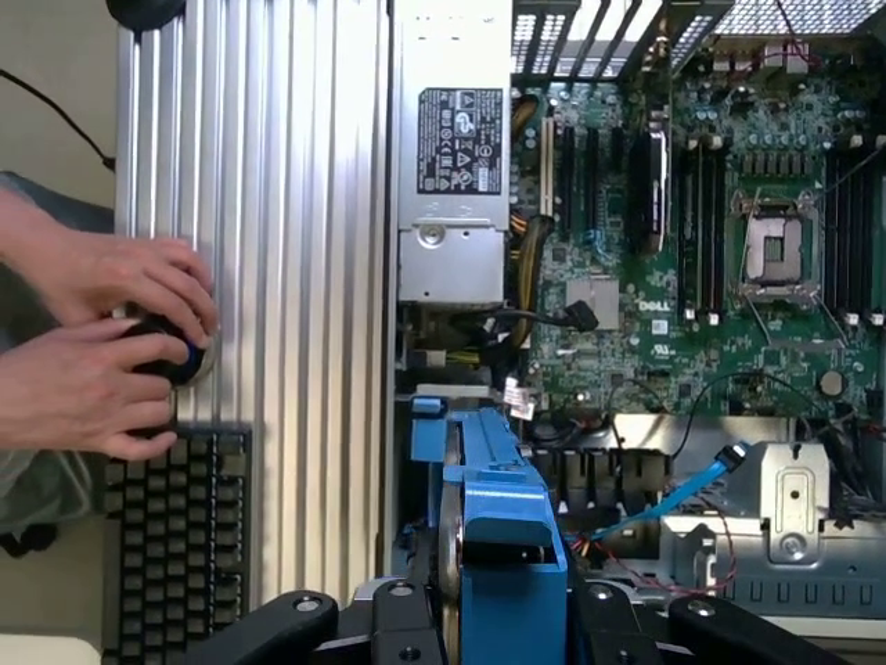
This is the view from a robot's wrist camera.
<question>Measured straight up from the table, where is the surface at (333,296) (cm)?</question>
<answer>The surface at (333,296) is 0 centimeters above the table.</answer>
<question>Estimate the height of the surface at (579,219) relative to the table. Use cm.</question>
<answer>Relative to the table, the height of the surface at (579,219) is 2 centimeters.</answer>
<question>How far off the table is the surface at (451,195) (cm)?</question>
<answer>The surface at (451,195) is 17 centimeters above the table.</answer>
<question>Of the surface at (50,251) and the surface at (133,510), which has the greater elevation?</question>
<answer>Of the surface at (50,251) and the surface at (133,510), the surface at (50,251) is higher.</answer>
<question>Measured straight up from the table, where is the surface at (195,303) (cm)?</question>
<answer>Relative to the table, the height of the surface at (195,303) is 4 centimeters.</answer>
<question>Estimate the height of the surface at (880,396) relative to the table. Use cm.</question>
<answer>Measured up from the table, the surface at (880,396) is at 2 centimeters.</answer>
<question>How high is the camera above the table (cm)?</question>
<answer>The camera is 50 centimeters above the table.</answer>
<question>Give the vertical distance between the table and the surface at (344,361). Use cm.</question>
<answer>Measured up from the table, the surface at (344,361) is at 0 centimeters.</answer>
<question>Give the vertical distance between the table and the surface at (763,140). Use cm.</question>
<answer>The surface at (763,140) is 2 centimeters above the table.</answer>
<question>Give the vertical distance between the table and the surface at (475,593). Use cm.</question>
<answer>Relative to the table, the height of the surface at (475,593) is 40 centimeters.</answer>
